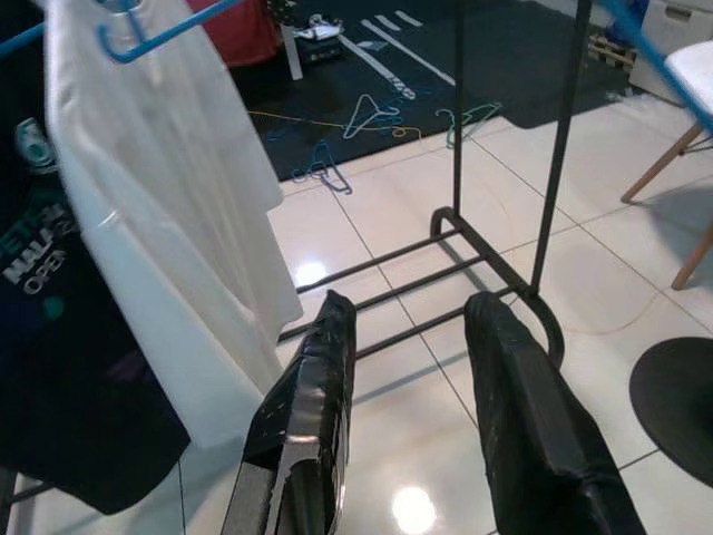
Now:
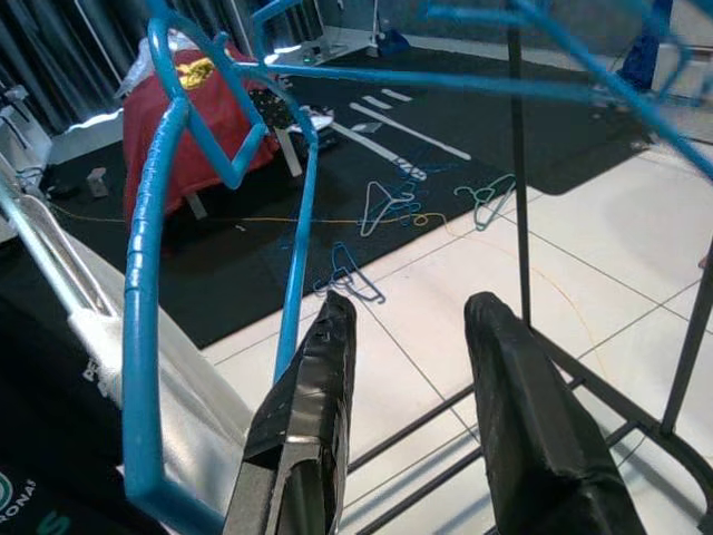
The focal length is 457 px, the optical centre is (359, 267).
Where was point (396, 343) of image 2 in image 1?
[351, 225]
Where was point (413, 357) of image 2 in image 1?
[363, 236]
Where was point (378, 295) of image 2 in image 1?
[346, 188]
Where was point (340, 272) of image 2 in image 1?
[318, 165]
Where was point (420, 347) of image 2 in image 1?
[371, 230]
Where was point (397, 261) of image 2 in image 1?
[369, 162]
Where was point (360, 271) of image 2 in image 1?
[336, 167]
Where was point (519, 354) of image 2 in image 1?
on the gripper
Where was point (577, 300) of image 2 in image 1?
[512, 213]
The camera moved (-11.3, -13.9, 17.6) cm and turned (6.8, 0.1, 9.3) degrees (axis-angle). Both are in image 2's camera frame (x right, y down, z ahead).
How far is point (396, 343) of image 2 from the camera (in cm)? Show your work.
Match in image 1: (351, 225)
Lens distortion: small
Corrected for the turn = (351, 225) rotated by (-6.8, -0.1, -9.3) degrees = (348, 281)
Shift in y = 281 - 343 = -62 px
Pixels from centre = 281 - 267 = 14 px
Depth = (focal length × move down - pixels from centre × move ahead) / shift = (457 × (-13.9) - 14 × 17.6) / (-62) = (-6352.3 - 246.4) / (-62) = -6598.7 / (-62) = 106.4 cm
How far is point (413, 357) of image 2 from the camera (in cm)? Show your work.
Match in image 1: (363, 236)
Lens distortion: small
Corrected for the turn = (363, 236) rotated by (-6.8, -0.1, -9.3) degrees = (362, 290)
Shift in y = 290 - 357 = -67 px
Pixels from centre = 290 - 267 = 23 px
Depth = (focal length × move down - pixels from centre × move ahead) / shift = (457 × (-13.9) - 23 × 17.6) / (-67) = (-6352.3 - 404.8) / (-67) = -6757.1 / (-67) = 100.9 cm
